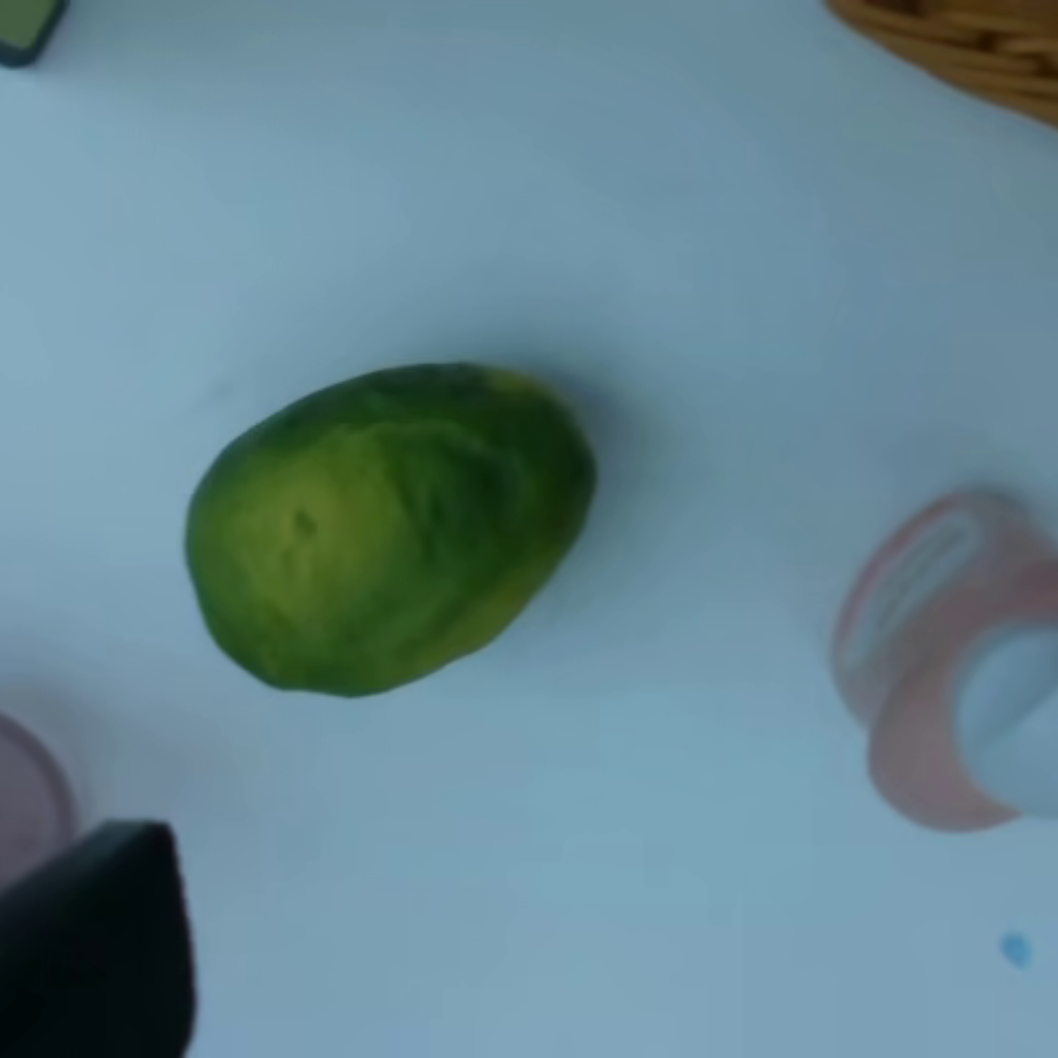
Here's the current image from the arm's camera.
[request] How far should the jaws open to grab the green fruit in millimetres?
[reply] 81 millimeters
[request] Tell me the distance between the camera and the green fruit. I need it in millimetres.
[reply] 247 millimeters
